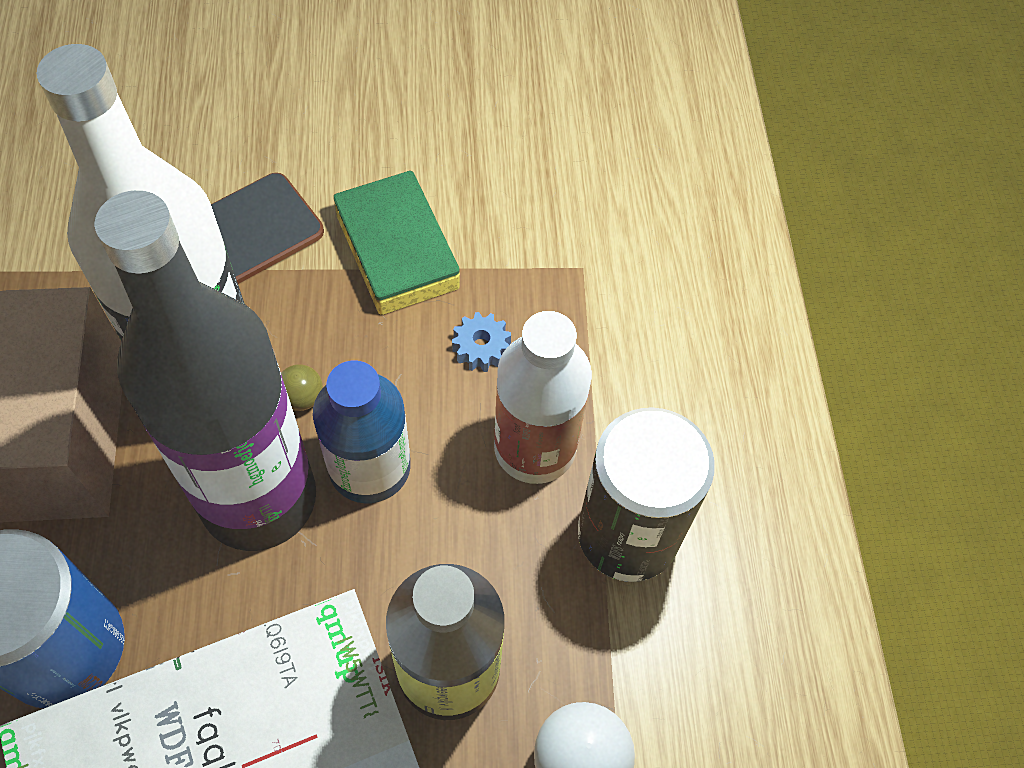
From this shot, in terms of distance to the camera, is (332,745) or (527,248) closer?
(332,745)

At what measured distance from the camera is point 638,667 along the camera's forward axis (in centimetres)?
67.7

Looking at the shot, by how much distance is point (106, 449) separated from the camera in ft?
2.327

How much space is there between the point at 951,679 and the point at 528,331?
1.082 m

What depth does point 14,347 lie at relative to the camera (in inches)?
26.32

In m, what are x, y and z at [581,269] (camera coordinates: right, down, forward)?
(0.051, -0.084, 0.809)

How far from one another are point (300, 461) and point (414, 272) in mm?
179

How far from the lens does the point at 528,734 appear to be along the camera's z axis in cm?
65.5

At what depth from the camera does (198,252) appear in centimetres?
58.3

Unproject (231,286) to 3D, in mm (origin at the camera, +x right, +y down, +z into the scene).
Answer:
(-163, -57, 641)

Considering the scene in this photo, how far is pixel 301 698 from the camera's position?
2.062 feet

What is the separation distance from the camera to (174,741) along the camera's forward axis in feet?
2.019

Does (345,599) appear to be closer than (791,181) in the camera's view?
Yes

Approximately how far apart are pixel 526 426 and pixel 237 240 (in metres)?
0.284

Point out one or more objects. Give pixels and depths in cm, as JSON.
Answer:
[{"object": "can", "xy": [52, 624], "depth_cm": 56.7}]

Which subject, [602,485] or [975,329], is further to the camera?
[975,329]

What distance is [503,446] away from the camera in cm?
70.3

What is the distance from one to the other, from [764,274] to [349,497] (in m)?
0.344
